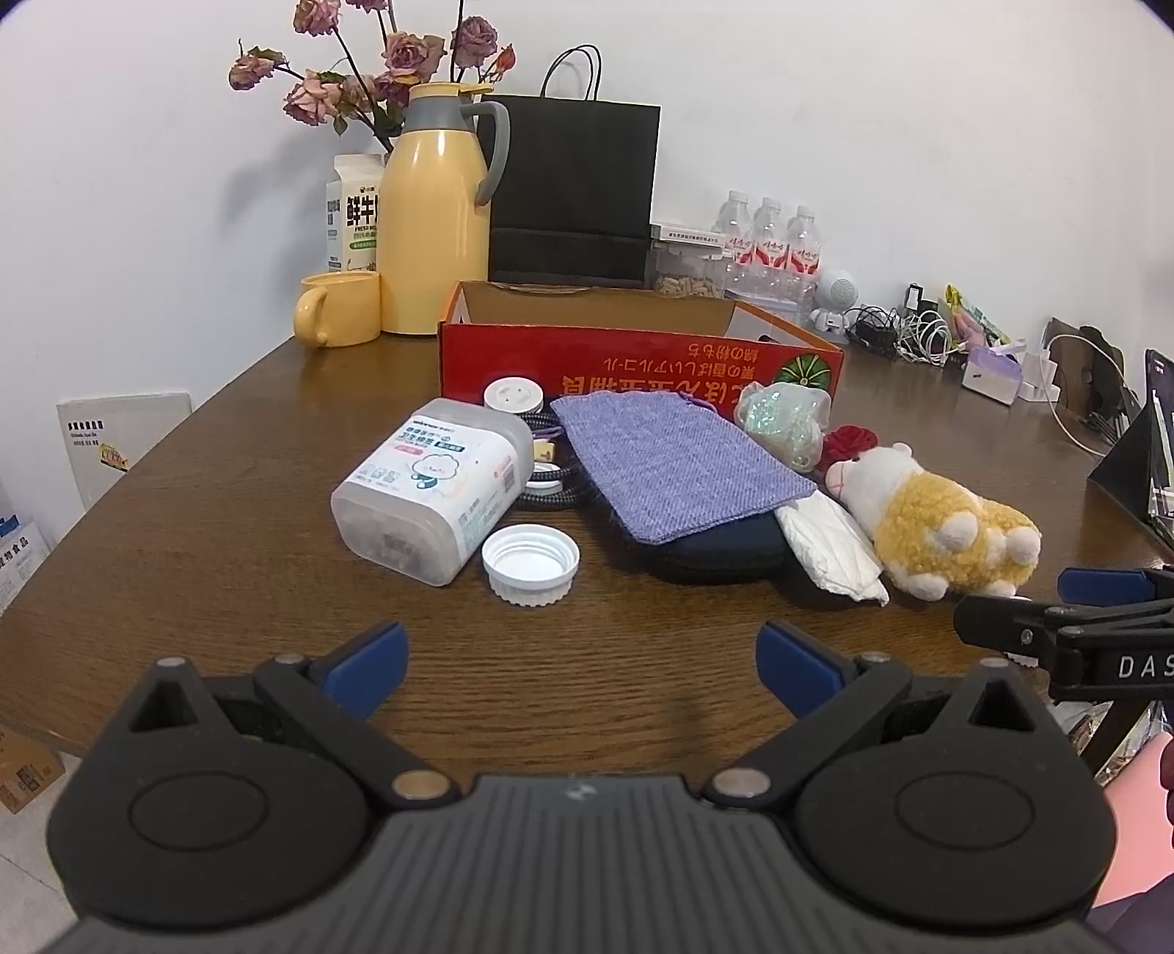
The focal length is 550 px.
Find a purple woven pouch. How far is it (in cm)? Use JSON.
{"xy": [670, 465], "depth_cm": 27.6}
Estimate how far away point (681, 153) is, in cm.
76.0
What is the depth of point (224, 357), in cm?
82.5
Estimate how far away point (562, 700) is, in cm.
18.6
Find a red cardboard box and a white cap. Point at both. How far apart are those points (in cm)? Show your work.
Red cardboard box: at (569, 339), depth ≈ 37.8 cm
White cap: at (532, 561), depth ≈ 23.1 cm
Offset across the image ≈ 13.7 cm
Depth offset = 37.8 - 23.1 = 14.7 cm
Total distance = sqrt(offset across the image^2 + depth offset^2) = sqrt(13.7^2 + 14.7^2) = 20.1 cm
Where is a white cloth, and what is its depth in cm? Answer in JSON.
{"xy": [821, 531], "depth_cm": 24.3}
